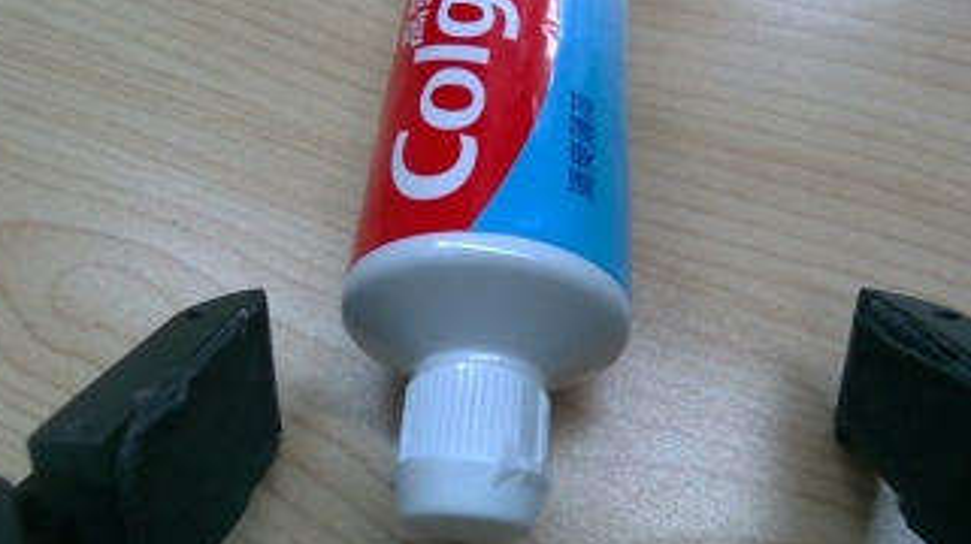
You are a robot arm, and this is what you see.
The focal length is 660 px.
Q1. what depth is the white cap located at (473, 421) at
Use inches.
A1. 2.9 inches.

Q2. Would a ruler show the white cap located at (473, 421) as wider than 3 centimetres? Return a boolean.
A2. False

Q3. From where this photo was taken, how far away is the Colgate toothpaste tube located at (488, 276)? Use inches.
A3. Approximately 2.9 inches.

